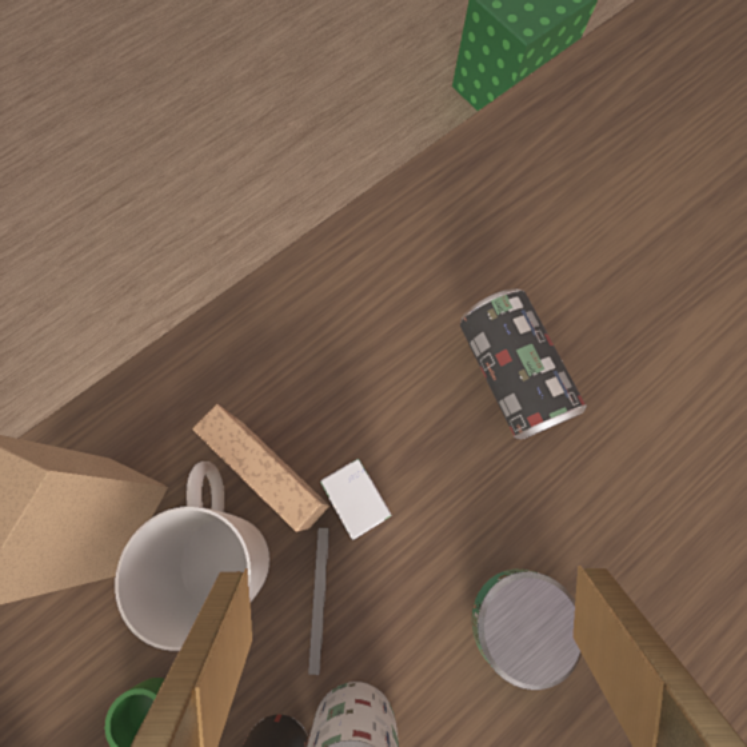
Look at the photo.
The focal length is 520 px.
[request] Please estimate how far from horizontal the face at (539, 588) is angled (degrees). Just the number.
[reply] 0
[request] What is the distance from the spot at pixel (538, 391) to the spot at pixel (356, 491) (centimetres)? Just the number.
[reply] 17.0
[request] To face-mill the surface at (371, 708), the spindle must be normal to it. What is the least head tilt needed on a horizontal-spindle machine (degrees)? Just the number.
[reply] 0
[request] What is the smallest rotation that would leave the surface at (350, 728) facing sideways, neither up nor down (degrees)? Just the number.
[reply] 0
